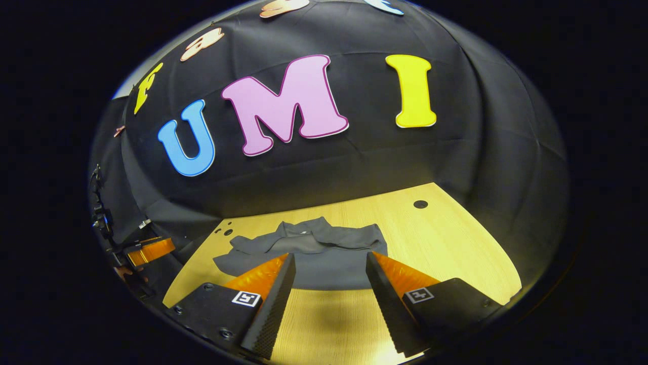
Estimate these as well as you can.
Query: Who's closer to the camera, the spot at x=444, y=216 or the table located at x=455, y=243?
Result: Between the table located at x=455, y=243 and the spot at x=444, y=216, the nearer to the camera turns out to be the table located at x=455, y=243.
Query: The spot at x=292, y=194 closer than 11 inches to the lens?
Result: no
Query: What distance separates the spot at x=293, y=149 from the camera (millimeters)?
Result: The spot at x=293, y=149 has a depth from the camera of 505 millimeters.
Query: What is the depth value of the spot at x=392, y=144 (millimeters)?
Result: The spot at x=392, y=144 is at a depth of 500 millimeters.
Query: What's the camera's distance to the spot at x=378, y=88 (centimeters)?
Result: The distance from the camera to the spot at x=378, y=88 is 38.0 centimeters.
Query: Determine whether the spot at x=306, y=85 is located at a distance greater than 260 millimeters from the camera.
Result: yes
